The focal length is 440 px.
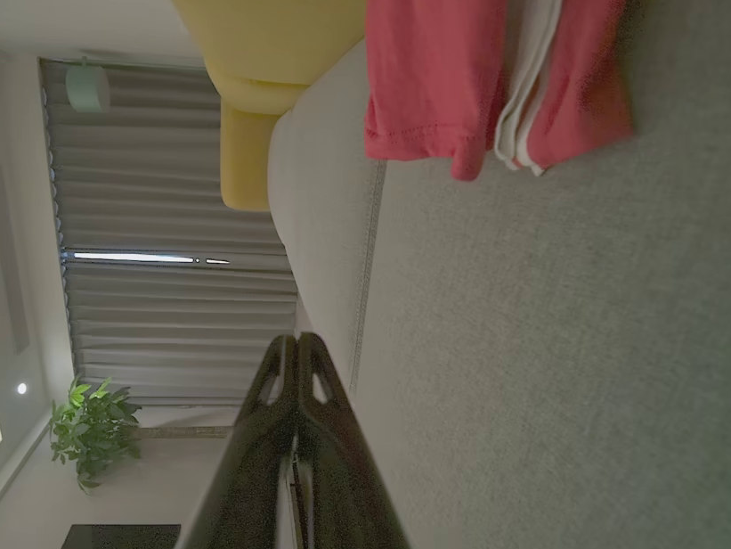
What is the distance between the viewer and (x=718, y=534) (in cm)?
11.8

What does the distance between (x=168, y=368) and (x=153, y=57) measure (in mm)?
2578

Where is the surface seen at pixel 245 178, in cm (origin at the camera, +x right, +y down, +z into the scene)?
(-75.5, -60.2, 272.9)

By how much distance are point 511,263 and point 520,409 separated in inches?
2.40

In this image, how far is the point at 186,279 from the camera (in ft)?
12.044

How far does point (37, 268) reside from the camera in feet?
10.824

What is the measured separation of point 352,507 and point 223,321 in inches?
158.56

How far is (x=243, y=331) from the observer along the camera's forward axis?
3.921m

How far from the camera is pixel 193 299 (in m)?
3.737

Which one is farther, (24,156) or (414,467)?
(24,156)

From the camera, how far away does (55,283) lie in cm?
336.8

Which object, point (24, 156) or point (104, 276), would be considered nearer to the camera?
point (24, 156)

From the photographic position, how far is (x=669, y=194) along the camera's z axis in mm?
140

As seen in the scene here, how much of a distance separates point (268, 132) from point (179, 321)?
201.6 cm

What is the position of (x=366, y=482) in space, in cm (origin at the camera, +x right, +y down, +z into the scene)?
(0.0, 3.1, 6.4)

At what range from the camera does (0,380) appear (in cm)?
291.0

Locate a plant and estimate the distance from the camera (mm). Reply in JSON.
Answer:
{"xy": [91, 430], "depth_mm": 2878}

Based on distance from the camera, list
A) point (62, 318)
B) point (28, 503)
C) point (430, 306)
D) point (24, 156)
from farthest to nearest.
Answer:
point (62, 318), point (24, 156), point (28, 503), point (430, 306)
